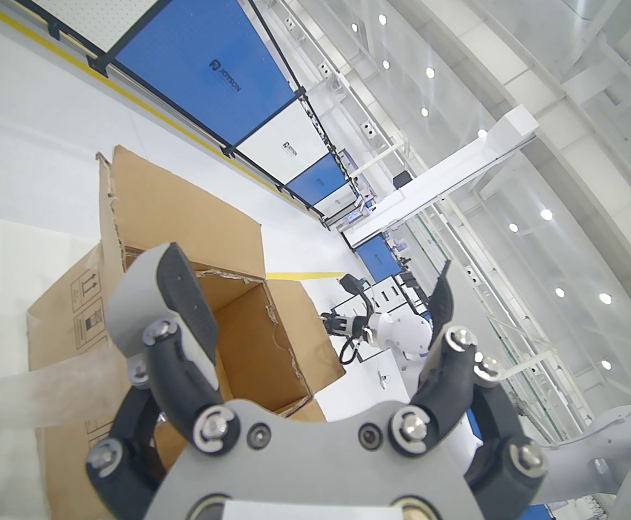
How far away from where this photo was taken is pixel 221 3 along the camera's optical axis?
5.601 feet

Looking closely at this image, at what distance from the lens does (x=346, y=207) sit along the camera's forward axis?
18.519ft

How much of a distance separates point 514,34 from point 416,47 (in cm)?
206.2

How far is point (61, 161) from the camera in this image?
43.90 inches

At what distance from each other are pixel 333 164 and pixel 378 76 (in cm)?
473.3

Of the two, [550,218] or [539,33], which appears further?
[550,218]

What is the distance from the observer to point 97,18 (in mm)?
1485

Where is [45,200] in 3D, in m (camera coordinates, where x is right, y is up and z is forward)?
(-1.056, 0.230, 0.964)

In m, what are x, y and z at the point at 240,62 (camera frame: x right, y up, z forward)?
(-0.646, 1.684, 2.144)

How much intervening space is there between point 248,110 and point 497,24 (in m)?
5.224

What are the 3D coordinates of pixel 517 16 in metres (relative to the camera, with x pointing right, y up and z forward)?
(3.503, 4.218, 4.033)

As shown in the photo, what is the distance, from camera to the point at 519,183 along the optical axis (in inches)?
216.76

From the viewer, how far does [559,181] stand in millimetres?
4707

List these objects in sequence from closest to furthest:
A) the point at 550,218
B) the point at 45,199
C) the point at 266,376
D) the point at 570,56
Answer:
the point at 266,376 < the point at 45,199 < the point at 570,56 < the point at 550,218

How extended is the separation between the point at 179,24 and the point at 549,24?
5.549 meters

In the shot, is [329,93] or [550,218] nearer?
[550,218]

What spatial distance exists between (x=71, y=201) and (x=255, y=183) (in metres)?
2.405

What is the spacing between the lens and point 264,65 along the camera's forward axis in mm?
2246

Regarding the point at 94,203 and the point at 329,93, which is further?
the point at 329,93

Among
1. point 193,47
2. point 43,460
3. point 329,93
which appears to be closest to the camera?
point 43,460

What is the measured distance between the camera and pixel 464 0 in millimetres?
4622

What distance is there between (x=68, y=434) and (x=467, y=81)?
23.748ft

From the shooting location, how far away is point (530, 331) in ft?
20.370
